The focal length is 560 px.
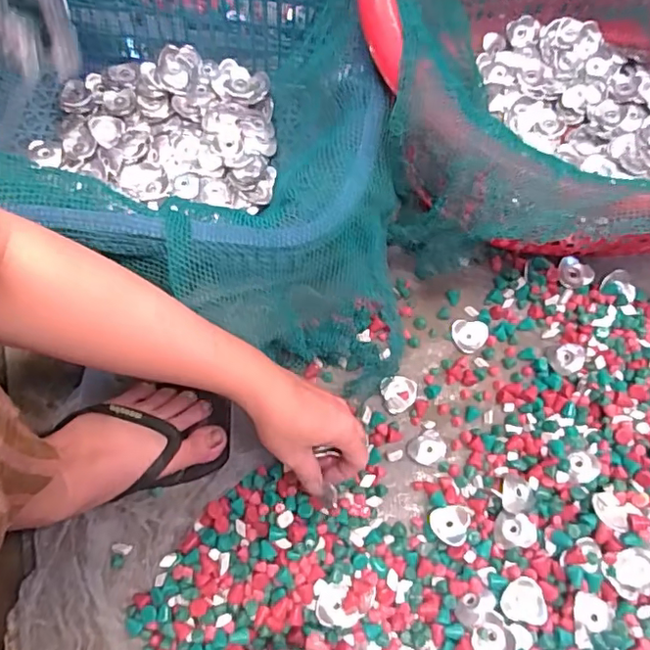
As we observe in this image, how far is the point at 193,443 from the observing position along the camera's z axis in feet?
1.686

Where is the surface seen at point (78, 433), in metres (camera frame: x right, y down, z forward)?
(-0.215, 0.094, 0.492)

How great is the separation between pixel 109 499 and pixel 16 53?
1.299 ft

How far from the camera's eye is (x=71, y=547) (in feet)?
1.630

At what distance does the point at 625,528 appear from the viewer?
478 mm

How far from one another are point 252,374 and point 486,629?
0.955ft

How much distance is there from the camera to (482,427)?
56.0cm

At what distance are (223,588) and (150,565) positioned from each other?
0.226ft

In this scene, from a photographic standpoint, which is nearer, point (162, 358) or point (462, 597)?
point (162, 358)

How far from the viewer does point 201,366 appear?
0.398m

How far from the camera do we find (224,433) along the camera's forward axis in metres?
0.524

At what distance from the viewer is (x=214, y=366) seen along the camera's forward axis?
1.323 feet

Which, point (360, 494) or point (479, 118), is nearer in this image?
point (479, 118)

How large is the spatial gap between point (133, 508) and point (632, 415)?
467 millimetres

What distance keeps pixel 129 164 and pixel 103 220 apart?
0.202 meters

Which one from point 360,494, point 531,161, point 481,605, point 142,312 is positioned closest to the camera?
point 142,312

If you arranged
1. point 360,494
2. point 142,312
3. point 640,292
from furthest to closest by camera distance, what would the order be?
point 640,292 → point 360,494 → point 142,312

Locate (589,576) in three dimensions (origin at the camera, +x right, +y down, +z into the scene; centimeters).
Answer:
(21.9, 20.7, 46.6)

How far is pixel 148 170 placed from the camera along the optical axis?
61.3cm

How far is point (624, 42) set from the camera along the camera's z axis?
2.226ft

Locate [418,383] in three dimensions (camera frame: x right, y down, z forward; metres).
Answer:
(0.095, 0.059, 0.572)

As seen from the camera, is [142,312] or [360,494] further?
[360,494]

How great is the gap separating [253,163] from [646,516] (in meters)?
0.503
